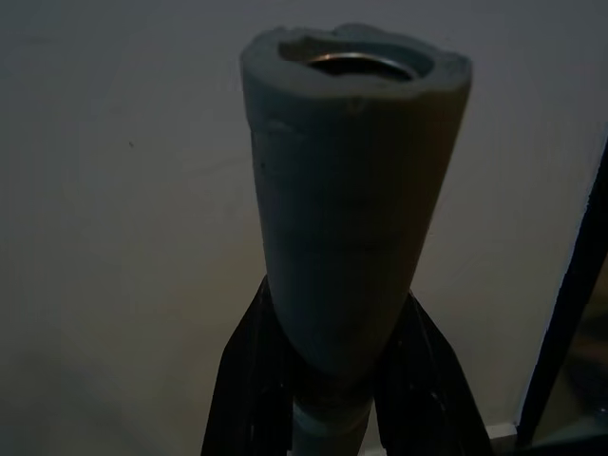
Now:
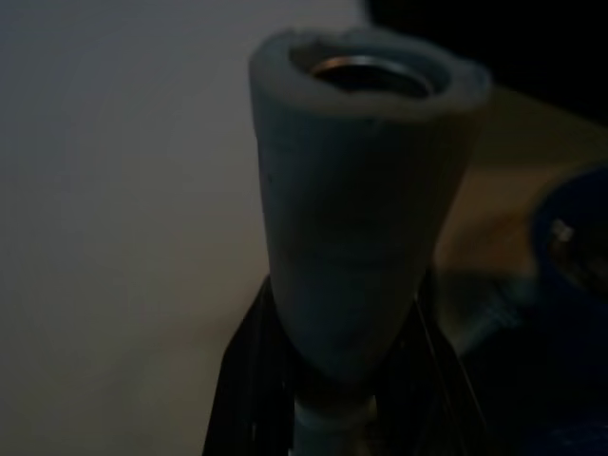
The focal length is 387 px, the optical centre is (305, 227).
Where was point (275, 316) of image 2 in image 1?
on the gripper
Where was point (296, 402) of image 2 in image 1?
on the gripper
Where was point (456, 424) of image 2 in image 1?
on the gripper
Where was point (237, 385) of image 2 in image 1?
on the gripper
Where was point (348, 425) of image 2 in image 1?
on the gripper
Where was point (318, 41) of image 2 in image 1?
on the gripper
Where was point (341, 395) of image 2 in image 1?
on the gripper
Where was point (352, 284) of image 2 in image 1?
on the gripper
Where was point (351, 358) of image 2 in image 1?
on the gripper
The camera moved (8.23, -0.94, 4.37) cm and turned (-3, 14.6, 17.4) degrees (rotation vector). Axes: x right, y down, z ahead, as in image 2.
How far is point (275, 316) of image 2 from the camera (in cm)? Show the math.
Same point in image 1: it moves with the camera, so can't triangulate
Depth ~ 7.0 cm
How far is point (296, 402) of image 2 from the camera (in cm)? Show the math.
Same point in image 1: it moves with the camera, so can't triangulate
Depth ~ 8.1 cm
